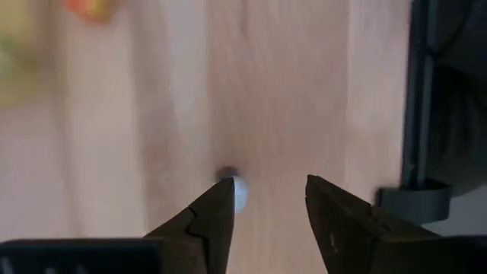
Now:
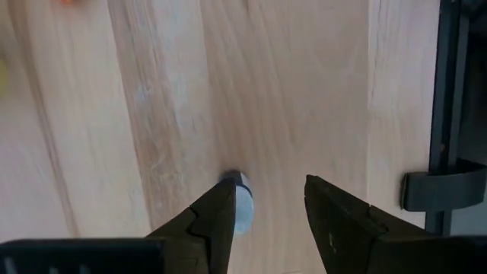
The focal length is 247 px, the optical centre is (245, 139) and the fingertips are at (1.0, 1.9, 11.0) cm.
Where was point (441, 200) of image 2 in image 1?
[411, 214]
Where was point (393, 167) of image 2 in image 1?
[368, 180]
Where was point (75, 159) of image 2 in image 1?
[84, 158]
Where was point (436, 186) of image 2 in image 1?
[406, 200]
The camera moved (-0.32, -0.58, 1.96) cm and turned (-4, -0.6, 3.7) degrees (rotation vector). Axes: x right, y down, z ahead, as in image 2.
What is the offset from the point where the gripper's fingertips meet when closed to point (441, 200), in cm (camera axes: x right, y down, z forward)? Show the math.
Match in image 1: (411, 214)
Lens distortion: small
Without the rotation = (411, 214) rotated by (4, 0.6, -3.7) degrees = (416, 185)
Disparity in x = 416 - 441 = -25 px
Pixels from centre = 416 - 245 = 171 px
Depth = (focal length × move right - pixels from centre × move ahead) / disparity = (247 × (-0.32) - 171 × 1.96) / (-25) = (-79.04 - 335.16) / (-25) = -414.2 / (-25) = 16.6 cm
Right of the camera ≈ 13.4 cm
Down from the camera ≈ 4.1 cm
From the fingertips = (right, down, depth) - fingertips = (13.4, 4.1, 16.6) - (1.0, 1.9, 11.0) = (12.4, 2.2, 5.6) cm
Between the fingers? no
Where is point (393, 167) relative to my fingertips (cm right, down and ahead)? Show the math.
Match in image 1: (368, 180)
Lens distortion: small
Without the rotation = (368, 180) rotated by (4, 0.6, -3.7) degrees = (372, 155)
Disparity in x = 372 - 393 = -21 px
Pixels from centre = 372 - 245 = 127 px
Depth = (focal length × move right - pixels from centre × move ahead) / disparity = (247 × (-0.32) - 127 × 1.96) / (-21) = (-79.04 - 248.92) / (-21) = -327.96 / (-21) = 15.6 cm
Right of the camera = (x - centre x) × depth / focal length = (393 - 245) × 15.6 / 247 = 9.3 cm
Down from the camera = (y - centre y) × depth / focal length = (167 - 139) × 15.6 / 247 = 1.8 cm
From the fingertips = (right, down, depth) - fingertips = (9.3, 1.8, 15.6) - (1.0, 1.9, 11.0) = (8.3, -0.1, 4.6) cm
Between the fingers? no
